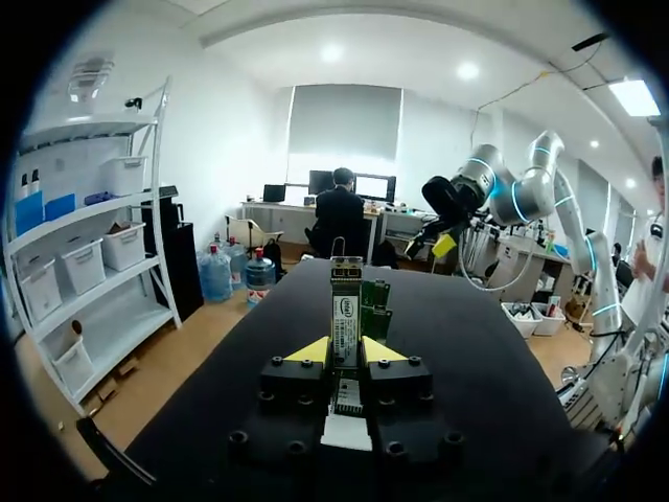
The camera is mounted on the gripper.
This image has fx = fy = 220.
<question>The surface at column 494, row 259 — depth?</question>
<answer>Close to 192.0 cm.</answer>
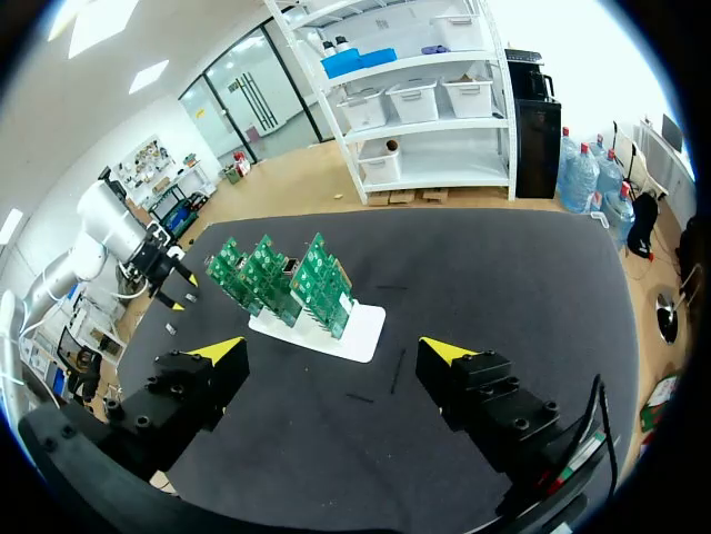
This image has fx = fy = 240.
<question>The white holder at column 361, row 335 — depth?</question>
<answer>Close to 29.2 cm.</answer>
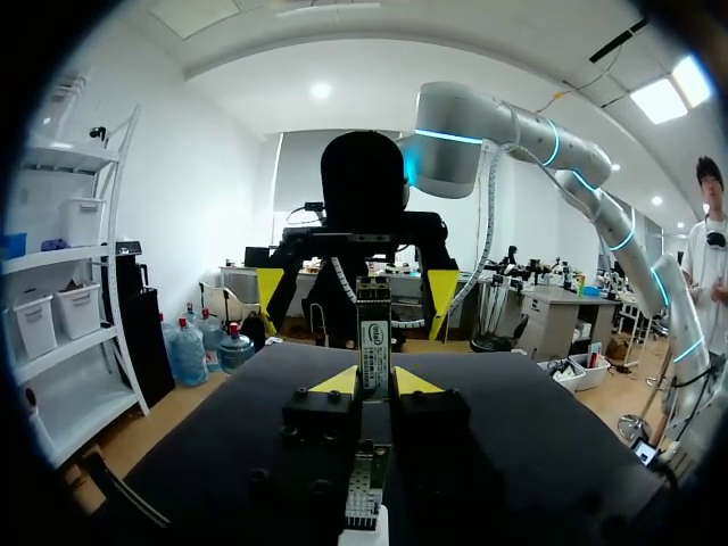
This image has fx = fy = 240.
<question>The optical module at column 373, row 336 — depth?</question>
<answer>Close to 10.6 cm.</answer>
